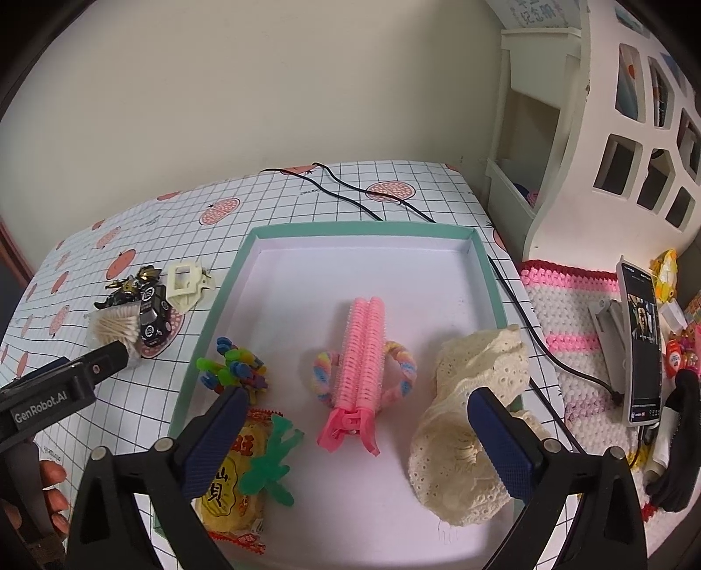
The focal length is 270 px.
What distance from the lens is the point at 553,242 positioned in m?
0.227

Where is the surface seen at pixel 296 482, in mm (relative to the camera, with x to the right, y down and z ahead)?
(-38, 111, 144)

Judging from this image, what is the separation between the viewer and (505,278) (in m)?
0.240

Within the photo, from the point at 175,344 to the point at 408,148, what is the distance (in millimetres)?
481

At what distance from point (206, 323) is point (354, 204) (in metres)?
0.231

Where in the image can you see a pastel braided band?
(322, 377)

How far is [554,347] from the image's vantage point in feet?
0.649

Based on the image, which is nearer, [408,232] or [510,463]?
[510,463]

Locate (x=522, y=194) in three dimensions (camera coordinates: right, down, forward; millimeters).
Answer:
(309, -213, 396)

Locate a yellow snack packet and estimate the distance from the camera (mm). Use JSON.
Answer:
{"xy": [230, 496], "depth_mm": 114}

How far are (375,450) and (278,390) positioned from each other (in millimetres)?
85

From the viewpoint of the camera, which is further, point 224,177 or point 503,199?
point 224,177

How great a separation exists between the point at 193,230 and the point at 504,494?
0.434 metres

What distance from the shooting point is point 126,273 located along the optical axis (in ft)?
0.949

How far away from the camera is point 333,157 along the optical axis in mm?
450

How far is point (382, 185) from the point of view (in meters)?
0.356

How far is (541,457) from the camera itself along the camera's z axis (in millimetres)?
56

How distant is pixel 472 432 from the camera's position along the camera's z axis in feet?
0.410

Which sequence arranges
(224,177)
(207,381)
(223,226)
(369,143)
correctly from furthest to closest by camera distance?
1. (224,177)
2. (369,143)
3. (223,226)
4. (207,381)
